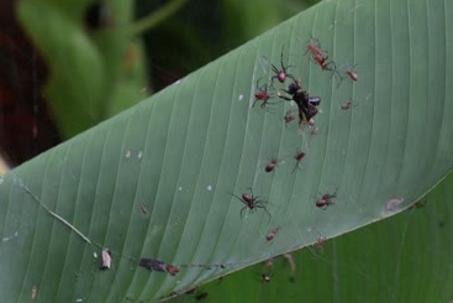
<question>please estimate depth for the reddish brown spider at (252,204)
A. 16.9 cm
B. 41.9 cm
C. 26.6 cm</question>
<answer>B</answer>
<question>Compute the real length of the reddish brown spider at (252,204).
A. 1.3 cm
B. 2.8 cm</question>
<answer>A</answer>
